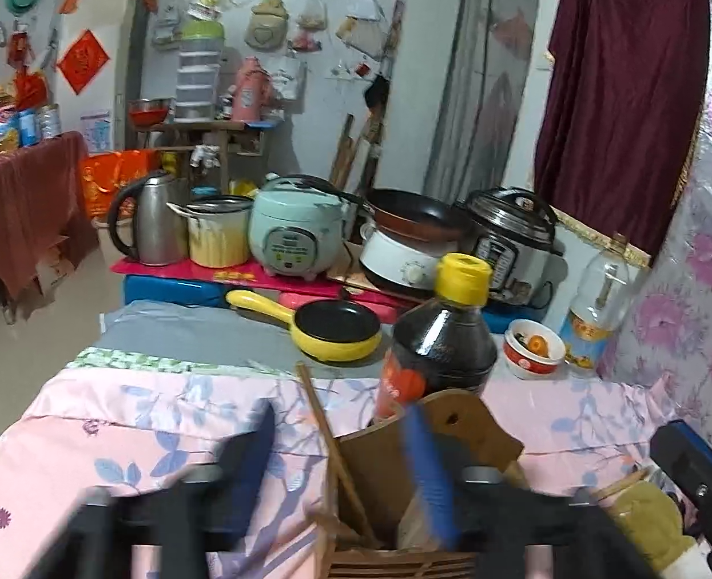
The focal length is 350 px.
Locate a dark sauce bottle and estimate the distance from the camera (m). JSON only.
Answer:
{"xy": [442, 353], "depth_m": 0.210}

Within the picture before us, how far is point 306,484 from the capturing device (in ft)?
1.044

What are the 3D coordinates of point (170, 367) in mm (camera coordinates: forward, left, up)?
(453, 270, -110)

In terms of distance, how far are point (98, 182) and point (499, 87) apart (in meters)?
2.358

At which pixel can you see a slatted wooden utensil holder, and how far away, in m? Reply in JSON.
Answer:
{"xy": [393, 565], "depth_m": 0.174}

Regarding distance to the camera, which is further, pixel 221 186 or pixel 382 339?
pixel 221 186

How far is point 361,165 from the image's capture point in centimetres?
211.1

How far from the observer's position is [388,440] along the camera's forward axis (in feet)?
0.674

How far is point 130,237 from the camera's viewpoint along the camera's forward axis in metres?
0.758

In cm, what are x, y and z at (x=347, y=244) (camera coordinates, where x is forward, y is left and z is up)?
(86.3, 2.1, 11.2)

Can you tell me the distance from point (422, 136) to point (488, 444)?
6.707ft

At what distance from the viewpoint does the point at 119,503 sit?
5.8 centimetres

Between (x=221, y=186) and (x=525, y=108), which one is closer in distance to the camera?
(x=525, y=108)

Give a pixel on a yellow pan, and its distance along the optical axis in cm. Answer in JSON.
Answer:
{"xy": [335, 330], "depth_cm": 56.1}

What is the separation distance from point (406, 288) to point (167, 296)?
0.543m

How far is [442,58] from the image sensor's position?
1703 millimetres

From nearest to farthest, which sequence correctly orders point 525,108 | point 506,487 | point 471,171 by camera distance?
point 506,487 → point 525,108 → point 471,171

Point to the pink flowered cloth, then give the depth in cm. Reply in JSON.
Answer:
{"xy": [74, 479], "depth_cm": 24.1}

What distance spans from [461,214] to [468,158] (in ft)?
4.749

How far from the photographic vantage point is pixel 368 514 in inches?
8.66

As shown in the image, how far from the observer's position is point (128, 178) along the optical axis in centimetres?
141.7
